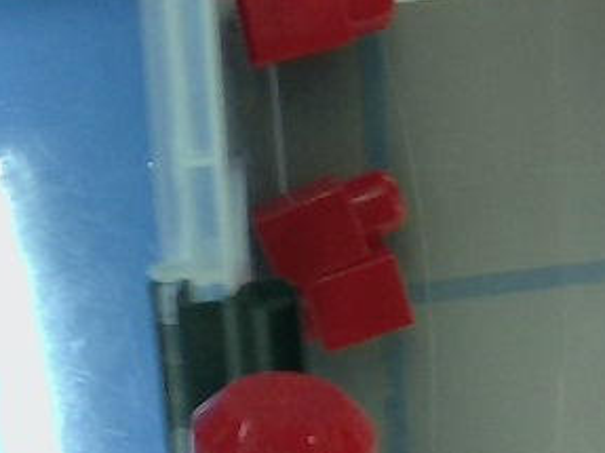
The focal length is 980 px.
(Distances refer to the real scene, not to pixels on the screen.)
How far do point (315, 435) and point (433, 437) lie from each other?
0.311 meters

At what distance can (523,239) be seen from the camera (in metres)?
0.432

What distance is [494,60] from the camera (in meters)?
0.413

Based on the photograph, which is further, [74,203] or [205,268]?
[74,203]

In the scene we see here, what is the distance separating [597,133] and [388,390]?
0.465 feet

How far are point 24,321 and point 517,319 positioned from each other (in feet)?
0.702

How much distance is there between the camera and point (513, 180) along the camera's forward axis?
42.5 centimetres

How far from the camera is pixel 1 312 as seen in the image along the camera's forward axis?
0.405 meters

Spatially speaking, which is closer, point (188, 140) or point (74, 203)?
point (188, 140)

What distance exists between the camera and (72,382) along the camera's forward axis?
1.365ft

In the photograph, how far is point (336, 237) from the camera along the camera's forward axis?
1.233ft

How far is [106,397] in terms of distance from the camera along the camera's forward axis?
16.51 inches

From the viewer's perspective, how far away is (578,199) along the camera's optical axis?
17.00 inches

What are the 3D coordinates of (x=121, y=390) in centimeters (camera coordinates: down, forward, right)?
(7.1, 41.9, -7.9)

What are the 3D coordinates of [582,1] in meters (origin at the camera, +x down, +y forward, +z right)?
(-0.093, 0.412, 0.115)

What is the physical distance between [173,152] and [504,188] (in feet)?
0.637

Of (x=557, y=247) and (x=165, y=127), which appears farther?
(x=557, y=247)

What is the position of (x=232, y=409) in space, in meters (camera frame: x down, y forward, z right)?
(0.028, 0.150, -0.011)

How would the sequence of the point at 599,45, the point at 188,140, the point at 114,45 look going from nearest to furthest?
the point at 188,140 → the point at 114,45 → the point at 599,45

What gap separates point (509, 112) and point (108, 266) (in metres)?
0.180

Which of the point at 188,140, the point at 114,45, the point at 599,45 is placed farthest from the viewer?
the point at 599,45

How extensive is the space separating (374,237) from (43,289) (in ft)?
0.461

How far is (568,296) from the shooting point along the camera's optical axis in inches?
17.35
